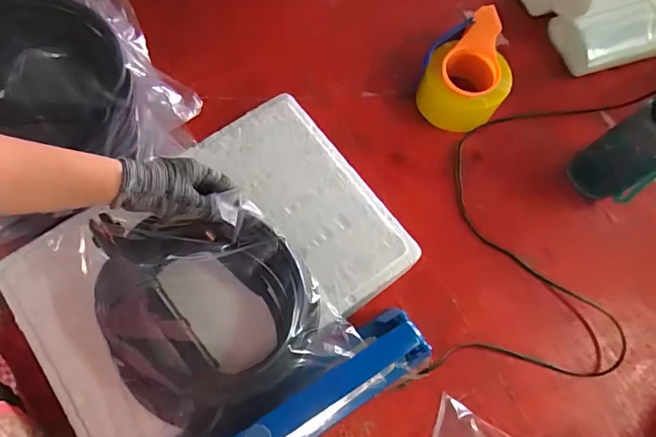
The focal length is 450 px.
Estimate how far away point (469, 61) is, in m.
0.61
